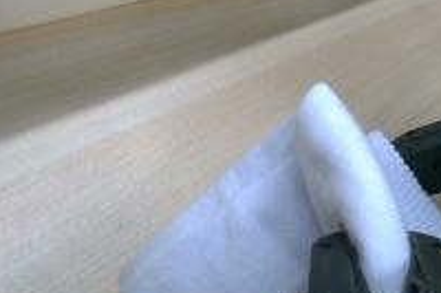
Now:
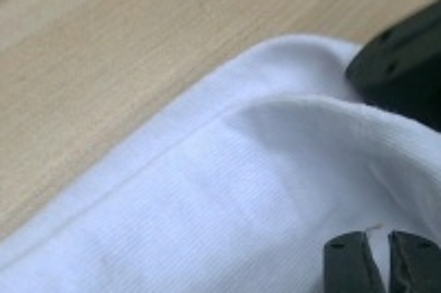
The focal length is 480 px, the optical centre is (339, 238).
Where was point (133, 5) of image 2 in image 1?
[225, 106]
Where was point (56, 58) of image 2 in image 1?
[171, 134]
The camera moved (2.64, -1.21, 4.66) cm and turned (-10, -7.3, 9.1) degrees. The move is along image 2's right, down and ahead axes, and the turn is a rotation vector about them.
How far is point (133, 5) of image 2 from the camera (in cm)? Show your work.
In image 1: (225, 106)
Lens distortion: small
With the camera's turn undone = (225, 106) rotated by (10, 7.3, -9.1) degrees = (256, 32)
Disparity in x = 256 - 133 = 123 px
Pixels from centre = 256 - 339 = -83 px
Depth = (focal length * move right - pixels from centre * move ahead) / disparity = (480 * 2.64 - (-83) * 4.66) / 123 = (1267.2 - (-386.78)) / 123 = 1653.98 / 123 = 13.4 cm
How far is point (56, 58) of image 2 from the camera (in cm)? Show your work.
In image 1: (171, 134)
Lens distortion: small
With the camera's turn undone = (171, 134) rotated by (10, 7.3, -9.1) degrees = (210, 72)
Disparity in x = 210 - 56 = 154 px
Pixels from centre = 210 - 339 = -129 px
Depth = (focal length * move right - pixels from centre * move ahead) / disparity = (480 * 2.64 - (-129) * 4.66) / 154 = (1267.2 - (-601.14)) / 154 = 1868.34 / 154 = 12.1 cm
